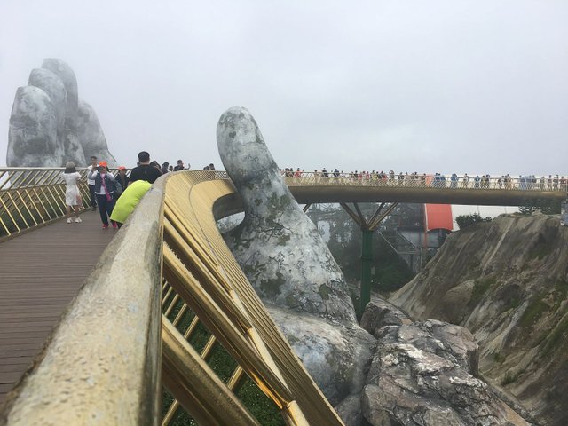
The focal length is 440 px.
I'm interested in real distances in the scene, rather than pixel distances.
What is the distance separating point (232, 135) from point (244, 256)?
189 inches

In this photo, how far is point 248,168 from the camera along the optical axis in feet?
55.3

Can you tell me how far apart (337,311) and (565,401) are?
7459 mm

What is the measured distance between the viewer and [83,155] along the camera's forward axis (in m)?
45.6

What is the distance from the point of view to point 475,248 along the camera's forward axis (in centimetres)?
2812

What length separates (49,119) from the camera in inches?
1476

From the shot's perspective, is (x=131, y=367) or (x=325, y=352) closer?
(x=131, y=367)

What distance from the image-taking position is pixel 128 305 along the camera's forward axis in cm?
79

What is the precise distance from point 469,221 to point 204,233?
110ft

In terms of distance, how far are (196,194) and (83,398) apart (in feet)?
26.7

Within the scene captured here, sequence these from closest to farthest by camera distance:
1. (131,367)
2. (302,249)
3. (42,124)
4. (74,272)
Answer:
(131,367)
(74,272)
(302,249)
(42,124)

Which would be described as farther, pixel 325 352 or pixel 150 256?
pixel 325 352

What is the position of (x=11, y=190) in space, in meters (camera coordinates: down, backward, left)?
(-0.48, -9.33, 5.80)

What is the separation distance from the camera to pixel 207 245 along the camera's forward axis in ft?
10.4

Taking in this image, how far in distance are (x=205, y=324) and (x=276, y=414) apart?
5.18 m

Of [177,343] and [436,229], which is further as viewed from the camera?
[436,229]

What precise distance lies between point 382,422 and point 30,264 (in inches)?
323

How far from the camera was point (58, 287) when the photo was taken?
476cm

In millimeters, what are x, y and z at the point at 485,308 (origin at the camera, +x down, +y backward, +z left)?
(4796, -22078, -10105)

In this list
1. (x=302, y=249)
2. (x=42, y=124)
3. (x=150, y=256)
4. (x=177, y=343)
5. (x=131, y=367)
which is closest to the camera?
(x=131, y=367)

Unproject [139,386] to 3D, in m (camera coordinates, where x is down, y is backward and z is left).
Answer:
(0.23, -0.59, 0.19)

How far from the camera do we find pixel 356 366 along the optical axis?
12695 mm

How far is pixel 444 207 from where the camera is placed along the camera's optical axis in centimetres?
4369
